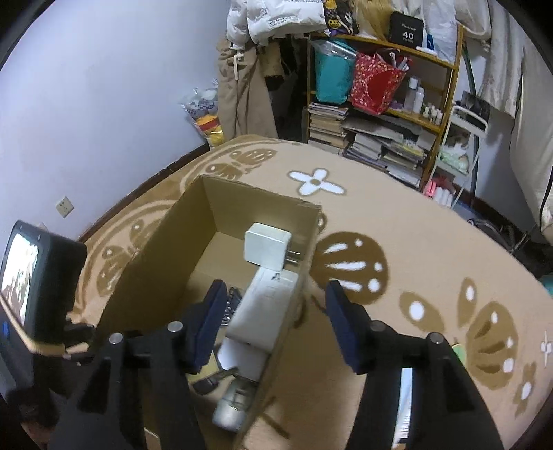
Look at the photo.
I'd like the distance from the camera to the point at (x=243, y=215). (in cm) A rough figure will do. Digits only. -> 25
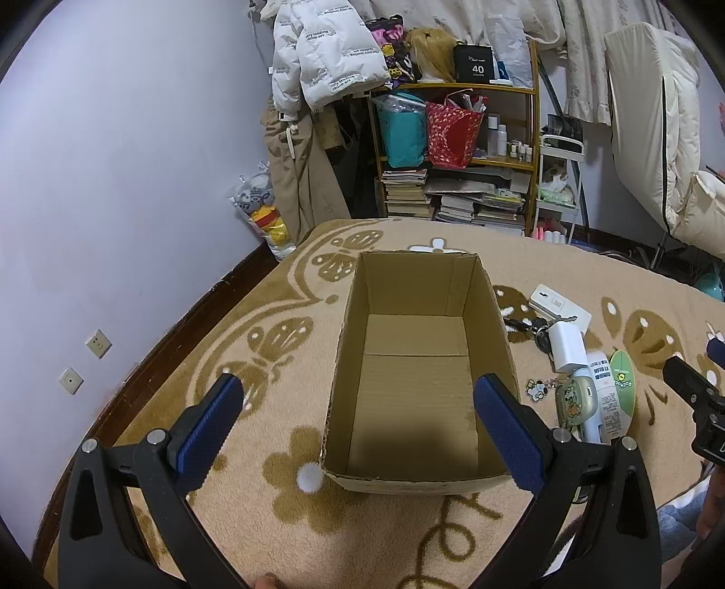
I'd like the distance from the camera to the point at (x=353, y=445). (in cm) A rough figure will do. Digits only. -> 26
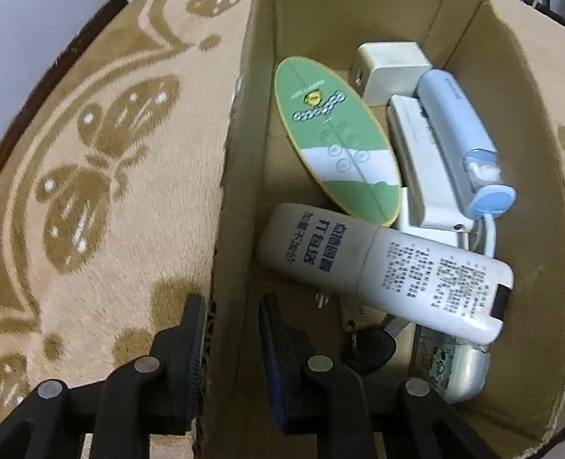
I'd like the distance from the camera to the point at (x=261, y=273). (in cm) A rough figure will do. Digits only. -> 19
